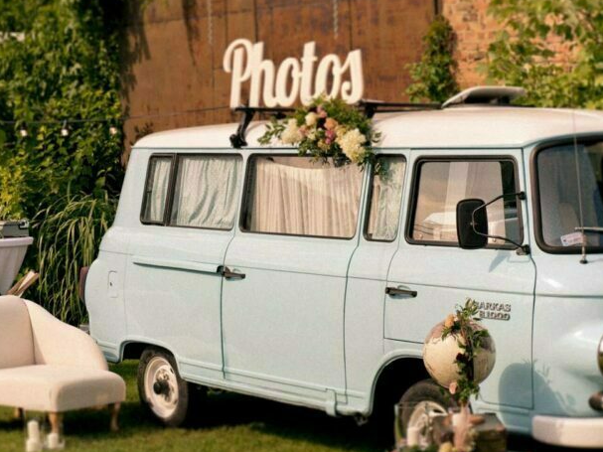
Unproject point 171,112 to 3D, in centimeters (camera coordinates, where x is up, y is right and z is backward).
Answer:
(147, -168, -1733)

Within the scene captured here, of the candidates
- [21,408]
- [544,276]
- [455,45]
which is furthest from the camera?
[455,45]

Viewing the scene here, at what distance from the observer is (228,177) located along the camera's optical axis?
30.9 ft

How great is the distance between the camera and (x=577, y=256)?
715 cm

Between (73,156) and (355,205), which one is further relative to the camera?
(73,156)

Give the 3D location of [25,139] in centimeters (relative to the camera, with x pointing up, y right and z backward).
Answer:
(103, -328, -1597)

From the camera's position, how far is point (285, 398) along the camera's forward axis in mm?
8596

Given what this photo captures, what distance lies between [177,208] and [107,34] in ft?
29.7

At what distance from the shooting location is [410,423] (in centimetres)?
755

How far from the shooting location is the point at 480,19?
13705 mm

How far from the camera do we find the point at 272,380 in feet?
28.4

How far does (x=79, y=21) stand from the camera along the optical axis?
18.3 metres

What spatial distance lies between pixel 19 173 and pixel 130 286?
203 inches

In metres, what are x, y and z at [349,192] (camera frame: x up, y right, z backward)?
(0.21, 0.30, -8.43)

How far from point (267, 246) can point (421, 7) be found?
6145 mm

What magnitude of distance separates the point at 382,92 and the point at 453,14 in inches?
48.7

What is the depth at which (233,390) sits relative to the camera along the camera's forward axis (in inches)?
352

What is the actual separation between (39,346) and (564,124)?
15.3 feet

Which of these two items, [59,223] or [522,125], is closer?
[522,125]

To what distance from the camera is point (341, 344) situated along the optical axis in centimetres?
813

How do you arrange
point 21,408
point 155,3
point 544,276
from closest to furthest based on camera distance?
point 544,276 < point 21,408 < point 155,3

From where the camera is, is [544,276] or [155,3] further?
[155,3]

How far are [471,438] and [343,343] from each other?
1.60 m
